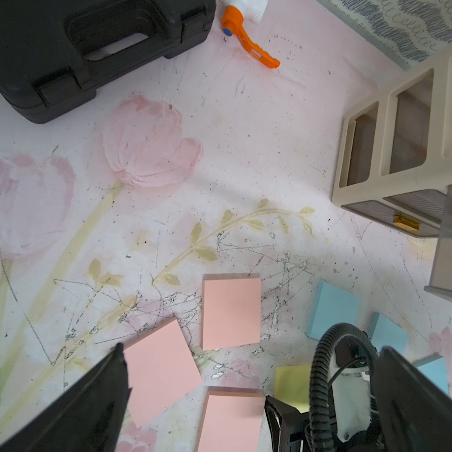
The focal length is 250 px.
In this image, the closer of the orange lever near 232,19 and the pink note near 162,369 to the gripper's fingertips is the pink note.
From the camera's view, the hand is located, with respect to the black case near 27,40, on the right.
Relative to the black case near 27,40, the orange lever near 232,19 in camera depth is farther.
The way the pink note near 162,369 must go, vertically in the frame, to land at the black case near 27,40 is up.
